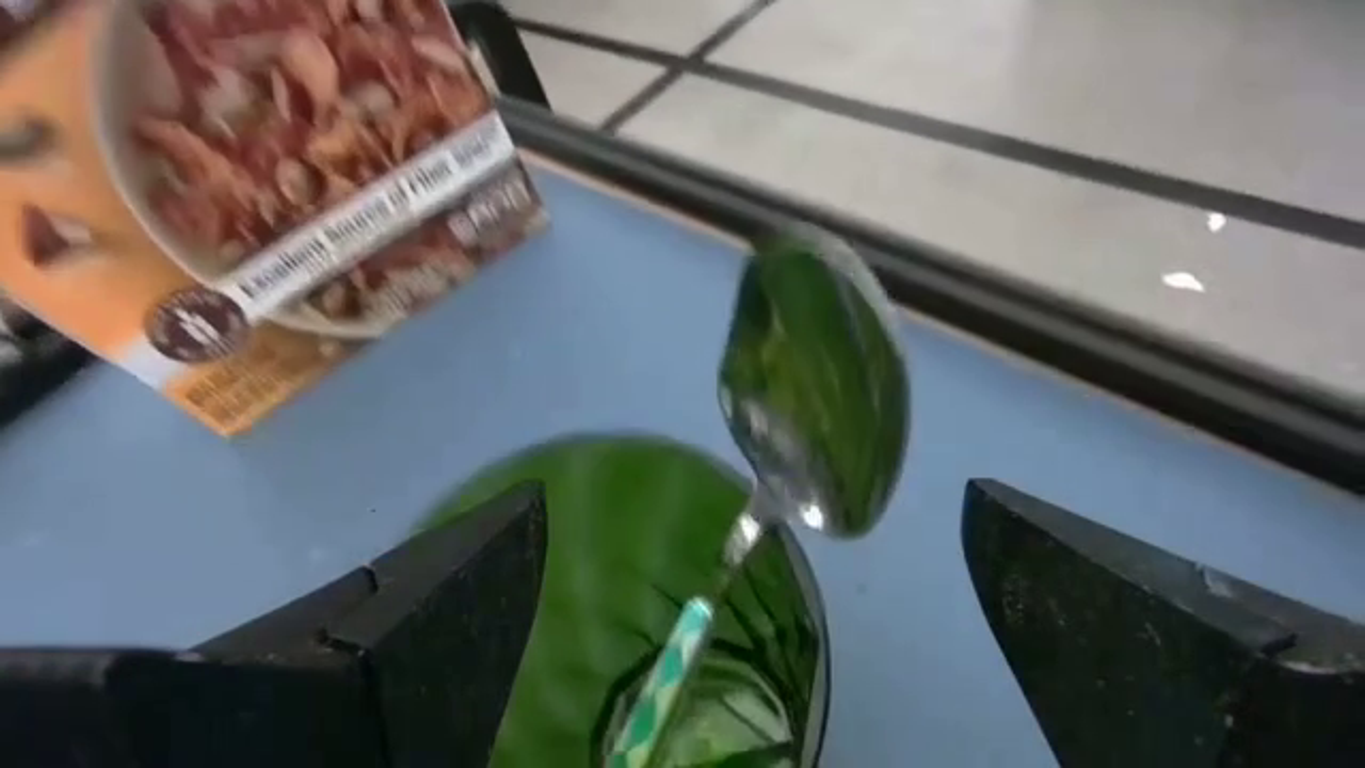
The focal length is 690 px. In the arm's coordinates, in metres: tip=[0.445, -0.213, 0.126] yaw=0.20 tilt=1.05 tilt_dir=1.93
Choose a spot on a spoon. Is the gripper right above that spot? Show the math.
Spoon: at (811, 406)
Where the gripper would land: (831, 702)
Offset right in the picture ≈ 0.013 m, ignoring height (the point only appears left of the landing spot because of the viewpoint)
Offset up in the picture ≈ 0.003 m
Picture right, in the arm's axes = (cos(yaw), sin(yaw)) = (cos(0.20), sin(0.20)) = (0.980, 0.199)
Picture up, in the arm's axes = (-sin(yaw), cos(yaw)) = (-0.199, 0.980)
Move = offset right · picture right + offset up · picture up = 0.013 · (0.980, 0.199) + 0.003 · (-0.199, 0.980) = (0.012, 0.006) m
New position = tip + move = (0.445, -0.213) + (0.012, 0.006) = (0.457, -0.207) m
Length of the move = √(0.012² + 0.006²) = 0.013 m
Lined up (within 0.02 m)? 0.013 < 0.02, so yes
